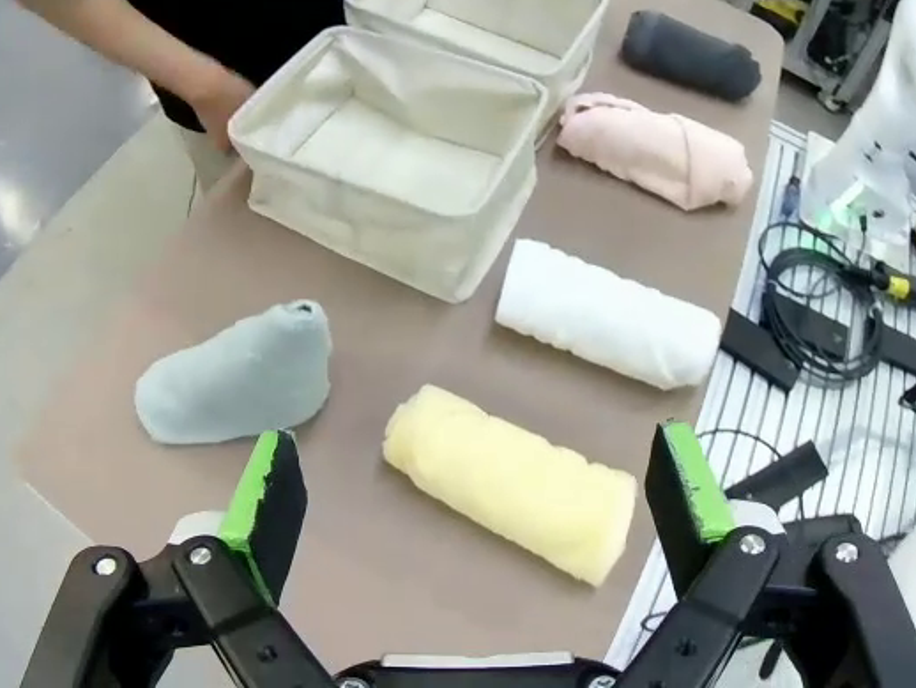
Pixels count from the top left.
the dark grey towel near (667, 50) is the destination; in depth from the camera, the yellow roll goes farther
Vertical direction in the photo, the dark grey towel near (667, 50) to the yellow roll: down.
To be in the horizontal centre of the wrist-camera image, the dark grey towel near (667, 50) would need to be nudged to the left.
